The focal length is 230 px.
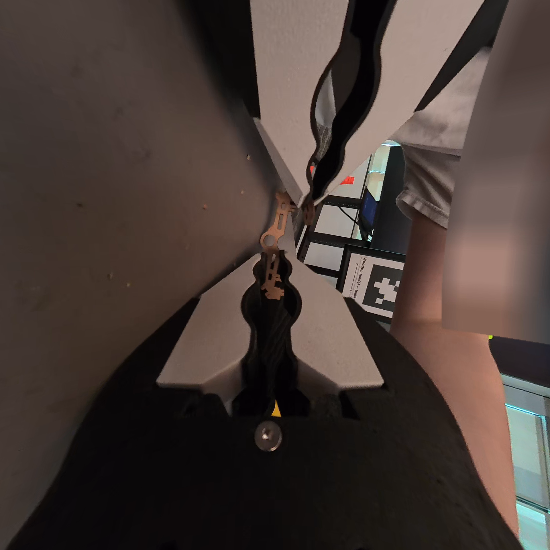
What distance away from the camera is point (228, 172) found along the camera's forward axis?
103 millimetres

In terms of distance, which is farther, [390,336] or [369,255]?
[369,255]

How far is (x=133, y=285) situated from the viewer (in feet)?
0.23

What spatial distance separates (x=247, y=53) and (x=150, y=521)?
4.31 inches

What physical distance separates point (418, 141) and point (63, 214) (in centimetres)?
32.7

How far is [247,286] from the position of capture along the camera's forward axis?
102mm

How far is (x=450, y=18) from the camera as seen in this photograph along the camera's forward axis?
0.06 meters

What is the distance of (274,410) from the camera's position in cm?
20.5

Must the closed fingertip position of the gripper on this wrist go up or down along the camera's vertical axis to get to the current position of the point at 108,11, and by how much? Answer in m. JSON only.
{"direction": "up", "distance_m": 0.041}

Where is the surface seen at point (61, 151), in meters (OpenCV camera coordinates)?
(-0.043, -0.025, 0.046)

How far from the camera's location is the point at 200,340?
77 millimetres

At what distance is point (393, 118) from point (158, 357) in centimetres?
11.8

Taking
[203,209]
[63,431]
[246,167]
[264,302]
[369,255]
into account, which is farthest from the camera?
[369,255]

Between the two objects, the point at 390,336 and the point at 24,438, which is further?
the point at 390,336

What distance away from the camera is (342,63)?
0.10 m

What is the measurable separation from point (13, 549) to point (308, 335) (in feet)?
0.24

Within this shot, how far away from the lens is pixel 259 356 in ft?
0.49

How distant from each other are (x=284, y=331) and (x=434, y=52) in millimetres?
170

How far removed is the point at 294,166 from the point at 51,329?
98 millimetres

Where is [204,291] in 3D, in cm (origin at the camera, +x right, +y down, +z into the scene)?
(-3.2, 0.8, 10.5)

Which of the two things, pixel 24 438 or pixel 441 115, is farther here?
pixel 441 115

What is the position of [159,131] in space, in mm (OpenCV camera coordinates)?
(-33, -41, 66)

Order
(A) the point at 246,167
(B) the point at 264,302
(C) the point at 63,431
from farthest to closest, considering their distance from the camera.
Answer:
(B) the point at 264,302
(A) the point at 246,167
(C) the point at 63,431

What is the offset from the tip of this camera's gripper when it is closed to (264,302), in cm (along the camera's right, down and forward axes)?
(-0.7, 3.3, 0.1)

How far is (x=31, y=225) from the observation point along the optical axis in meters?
0.04

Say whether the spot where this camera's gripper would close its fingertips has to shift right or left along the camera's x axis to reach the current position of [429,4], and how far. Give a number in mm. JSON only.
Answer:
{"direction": "right", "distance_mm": 41}

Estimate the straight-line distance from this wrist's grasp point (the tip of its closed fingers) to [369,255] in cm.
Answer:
60.7
